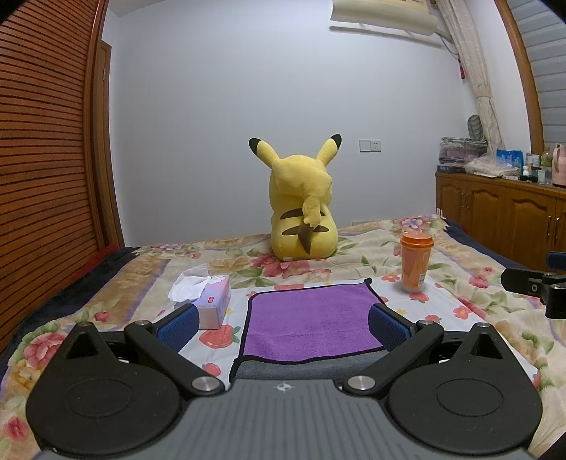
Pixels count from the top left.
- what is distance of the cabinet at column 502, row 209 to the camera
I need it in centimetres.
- About 116 cm
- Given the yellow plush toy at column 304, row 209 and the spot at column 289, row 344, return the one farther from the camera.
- The yellow plush toy at column 304, row 209
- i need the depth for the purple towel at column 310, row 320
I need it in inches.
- About 20 in
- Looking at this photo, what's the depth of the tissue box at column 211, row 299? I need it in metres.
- About 0.50 m
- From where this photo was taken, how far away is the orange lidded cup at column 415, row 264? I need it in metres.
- About 0.55 m
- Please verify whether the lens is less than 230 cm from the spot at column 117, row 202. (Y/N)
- Y
